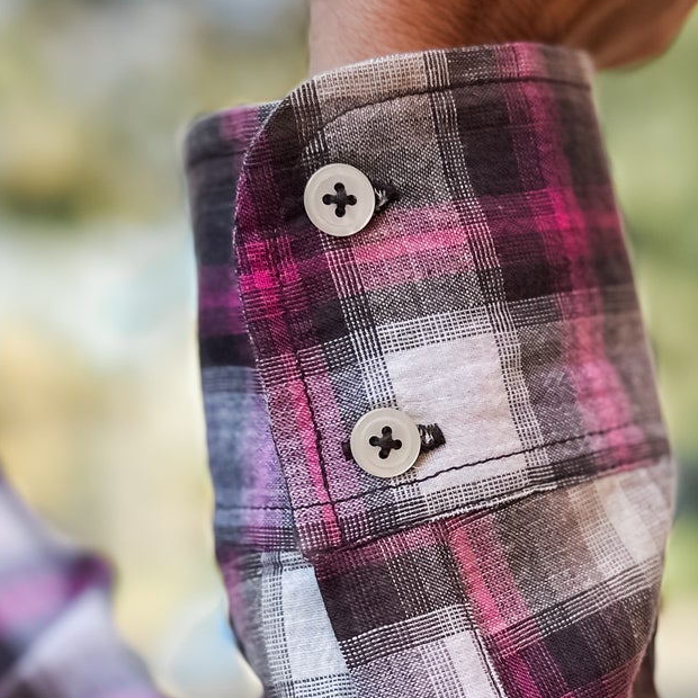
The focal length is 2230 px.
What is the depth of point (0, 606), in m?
0.44
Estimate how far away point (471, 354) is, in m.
0.35
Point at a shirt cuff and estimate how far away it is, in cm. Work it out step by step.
Pixel: (414, 295)
Endpoints: (314, 551), (518, 43)
Apparent size = √((518 − 314)² + (551 − 43)²) = 547 px
Actual size ≈ 8.5 cm
Depth = focal length × actual size / apparent size = 2230 × 8.5 / 547 = 34.7 cm
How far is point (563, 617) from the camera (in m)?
0.35
